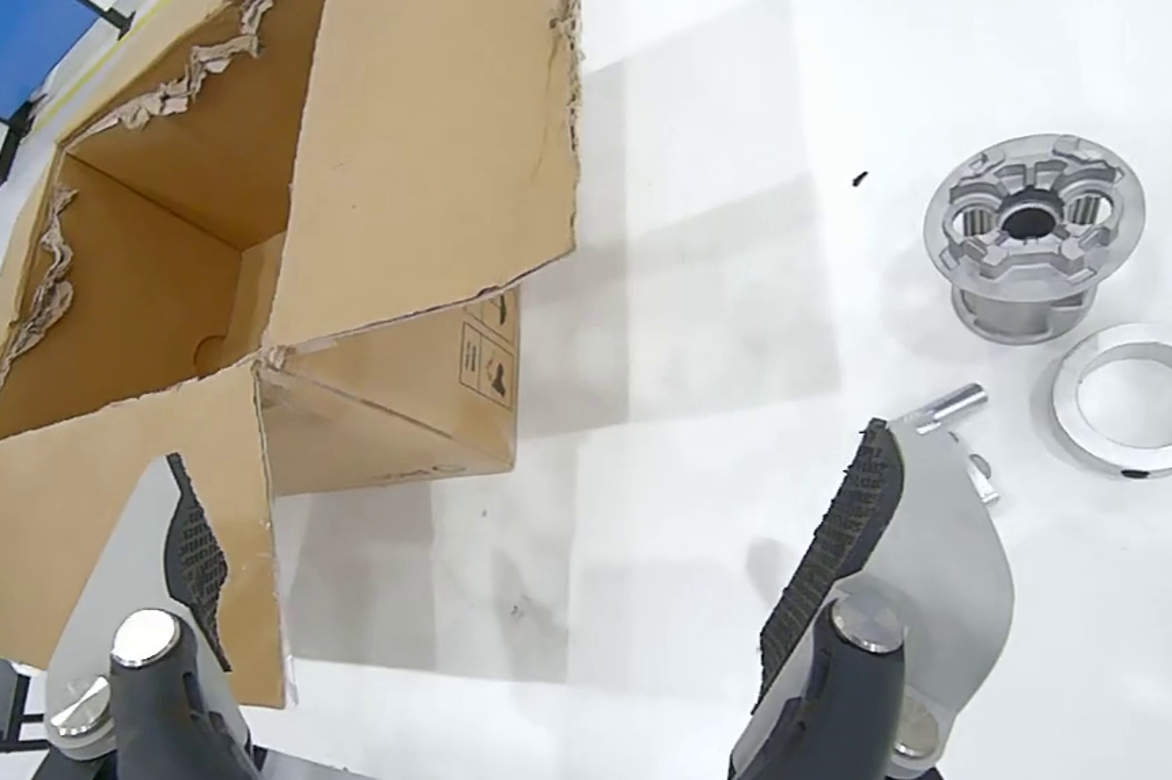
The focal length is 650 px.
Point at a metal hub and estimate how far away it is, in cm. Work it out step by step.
Location: (1038, 242)
Opposite edges: (951, 174), (1100, 285)
Span in pixels = √((1100 - 951)² + (285 - 174)²) = 186 px
Actual span ≈ 5.7 cm
Depth = focal length × actual span / span in pixels = 650 × 5.7 / 186 = 19.9 cm
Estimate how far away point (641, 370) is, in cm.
32.0
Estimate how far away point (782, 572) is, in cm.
25.7
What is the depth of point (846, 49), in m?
0.306
